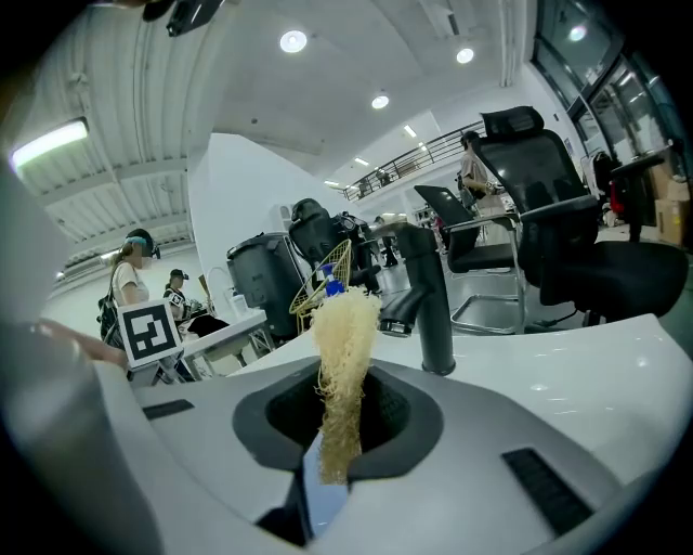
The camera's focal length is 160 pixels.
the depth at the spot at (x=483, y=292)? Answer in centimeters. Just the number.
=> 128
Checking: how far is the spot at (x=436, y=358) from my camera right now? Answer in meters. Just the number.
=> 0.17
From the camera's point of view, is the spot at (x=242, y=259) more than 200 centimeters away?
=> No.
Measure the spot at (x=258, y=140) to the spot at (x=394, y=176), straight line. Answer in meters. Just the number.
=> 5.00
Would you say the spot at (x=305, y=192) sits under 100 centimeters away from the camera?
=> No.
